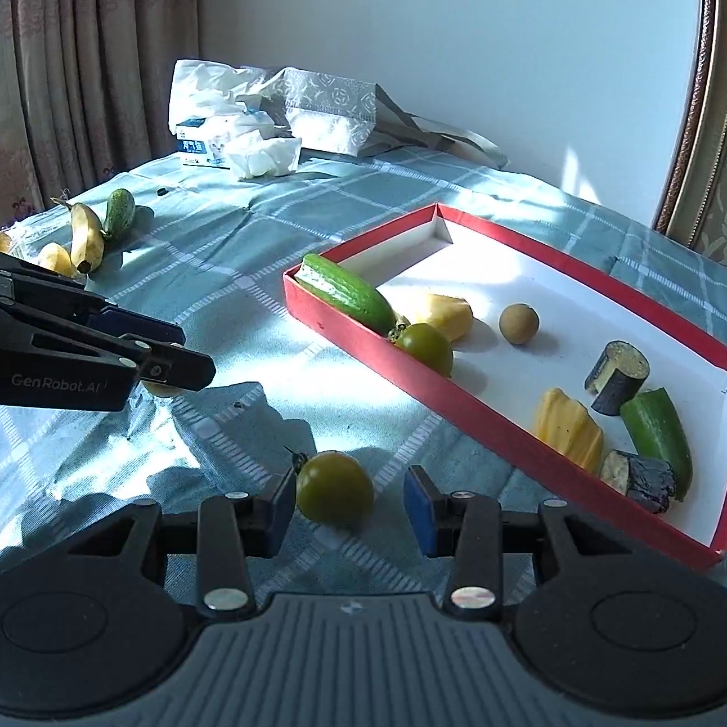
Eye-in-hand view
Copying the photo's arrangement of the green tomato at <424, 341> and the banana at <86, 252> onto a shelf, which side would the green tomato at <424, 341> occupy, right or left?
(a) left (b) right
Answer: b
Splitting the picture with one vertical line so the banana and the green tomato at <424, 341> land on different sides, which side gets the banana: right or left?
(a) right (b) left
Answer: b
